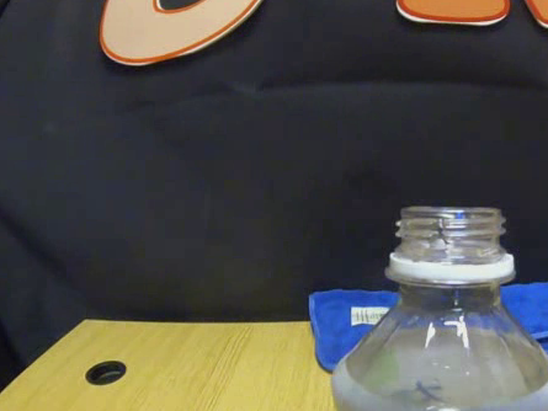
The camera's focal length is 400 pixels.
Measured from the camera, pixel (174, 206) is 0.515 m away.
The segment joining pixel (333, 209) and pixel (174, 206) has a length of 0.211 m.
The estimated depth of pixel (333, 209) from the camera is 0.464 m.
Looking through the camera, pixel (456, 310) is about 0.078 m away.
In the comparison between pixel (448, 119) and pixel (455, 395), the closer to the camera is pixel (455, 395).
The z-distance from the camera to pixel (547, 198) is 0.389 m.
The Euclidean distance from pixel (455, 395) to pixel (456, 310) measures 0.023 m.
